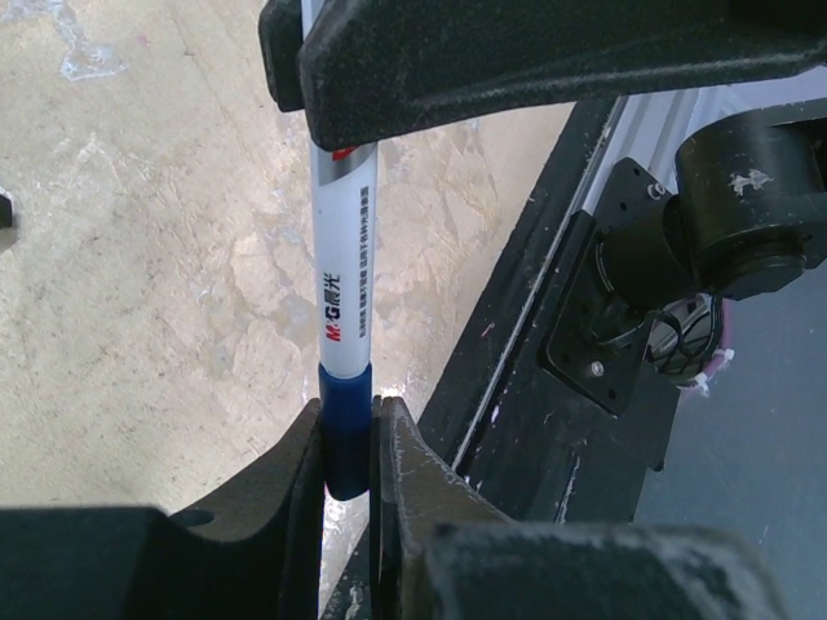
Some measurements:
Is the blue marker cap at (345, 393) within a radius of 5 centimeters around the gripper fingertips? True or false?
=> True.
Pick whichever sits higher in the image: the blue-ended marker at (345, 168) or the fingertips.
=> The blue-ended marker at (345, 168).
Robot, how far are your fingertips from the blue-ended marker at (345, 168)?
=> Approximately 8.2 centimeters.
